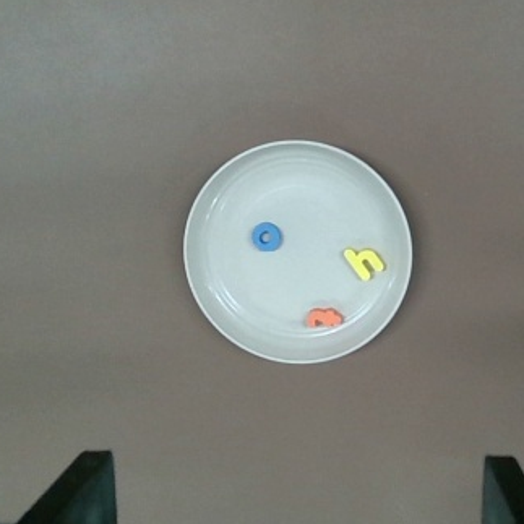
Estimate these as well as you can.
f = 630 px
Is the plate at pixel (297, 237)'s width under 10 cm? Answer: no
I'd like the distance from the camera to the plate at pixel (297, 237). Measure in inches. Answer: 22.2
